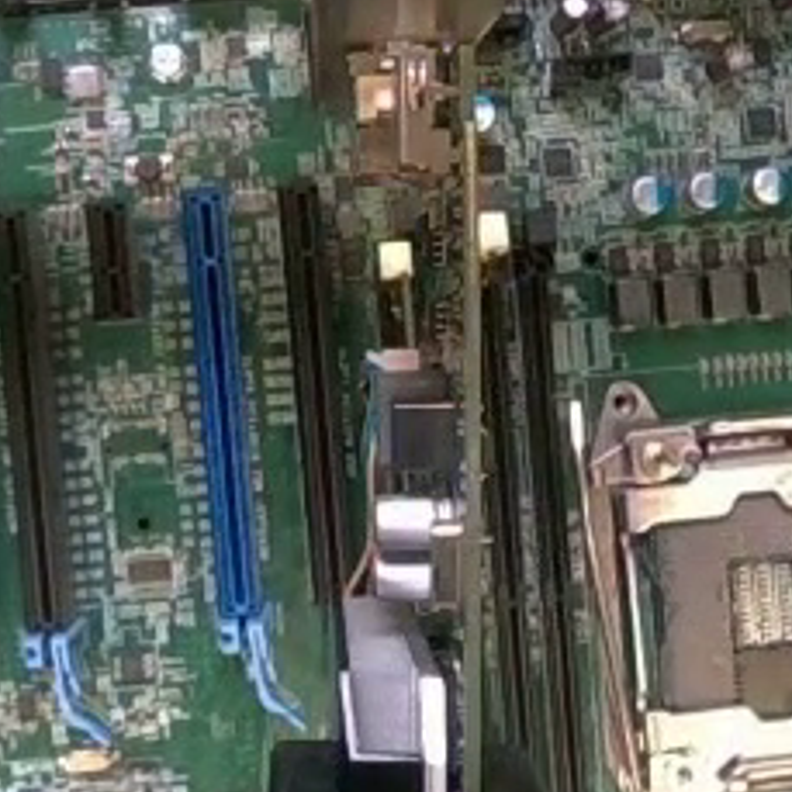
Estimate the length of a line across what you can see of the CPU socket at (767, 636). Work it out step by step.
True span: about 8.1 cm
Endpoints: (749, 419), (781, 788)
Span in the image = sqrt((781 - 749)^2 + (788 - 419)^2) = 370 px
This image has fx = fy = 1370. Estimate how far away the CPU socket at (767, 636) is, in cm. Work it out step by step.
Distance = focal length * true span / span in the image = 1370 * 8.1 / 370 = 30.0 cm
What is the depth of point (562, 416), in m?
0.297
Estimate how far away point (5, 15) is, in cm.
29.1
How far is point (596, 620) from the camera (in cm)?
29.7
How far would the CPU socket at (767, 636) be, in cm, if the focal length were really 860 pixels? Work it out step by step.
Distance = focal length * true span / span in the image = 860 * 8.1 / 370 = 18.8 cm
